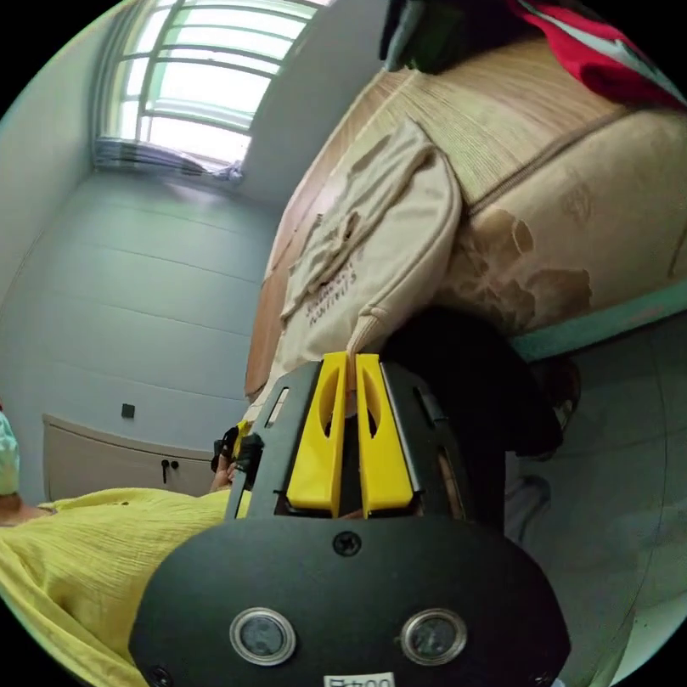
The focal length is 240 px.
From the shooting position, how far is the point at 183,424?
1526 millimetres

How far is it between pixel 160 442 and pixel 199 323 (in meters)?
1.042

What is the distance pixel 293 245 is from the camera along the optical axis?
1111 millimetres

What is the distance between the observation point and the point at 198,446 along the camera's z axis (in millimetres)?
1525

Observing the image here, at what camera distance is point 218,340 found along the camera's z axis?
1.881 m

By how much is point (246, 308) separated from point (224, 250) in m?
0.712

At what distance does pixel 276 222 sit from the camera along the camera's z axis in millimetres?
2592

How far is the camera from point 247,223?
239.9cm

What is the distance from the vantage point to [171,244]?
74.15 inches

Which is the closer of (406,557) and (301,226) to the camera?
(406,557)

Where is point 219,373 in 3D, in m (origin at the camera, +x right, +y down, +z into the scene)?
(-1.039, 0.231, 1.803)

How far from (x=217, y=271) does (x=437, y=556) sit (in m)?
2.499

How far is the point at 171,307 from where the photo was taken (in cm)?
174.4

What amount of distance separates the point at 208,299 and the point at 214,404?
943 millimetres

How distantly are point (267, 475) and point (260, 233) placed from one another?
9.389 feet

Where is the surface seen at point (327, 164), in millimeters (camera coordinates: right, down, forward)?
(-92, -936, 1037)

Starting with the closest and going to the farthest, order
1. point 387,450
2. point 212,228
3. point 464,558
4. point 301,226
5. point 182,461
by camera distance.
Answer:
1. point 464,558
2. point 387,450
3. point 301,226
4. point 182,461
5. point 212,228

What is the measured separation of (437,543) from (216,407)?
6.630 ft

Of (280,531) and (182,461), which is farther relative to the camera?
(182,461)

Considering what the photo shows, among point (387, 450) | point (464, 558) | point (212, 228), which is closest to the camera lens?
point (464, 558)

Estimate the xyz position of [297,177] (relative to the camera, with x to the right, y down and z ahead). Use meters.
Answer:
(-0.524, -1.870, 2.269)

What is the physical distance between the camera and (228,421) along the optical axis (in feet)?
5.630
